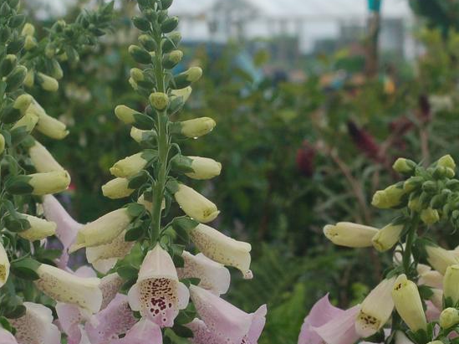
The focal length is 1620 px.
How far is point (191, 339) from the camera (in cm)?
87.3
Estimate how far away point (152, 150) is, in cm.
84.3
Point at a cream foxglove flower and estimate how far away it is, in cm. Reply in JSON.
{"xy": [158, 289], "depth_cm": 81.6}
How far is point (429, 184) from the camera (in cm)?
86.5
